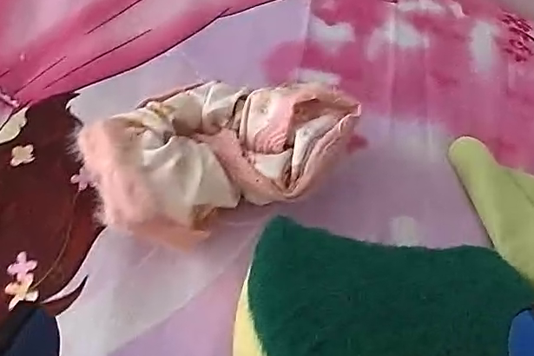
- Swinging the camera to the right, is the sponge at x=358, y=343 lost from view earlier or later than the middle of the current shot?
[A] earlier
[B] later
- [B]
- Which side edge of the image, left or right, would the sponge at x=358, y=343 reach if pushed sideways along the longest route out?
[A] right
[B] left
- [B]
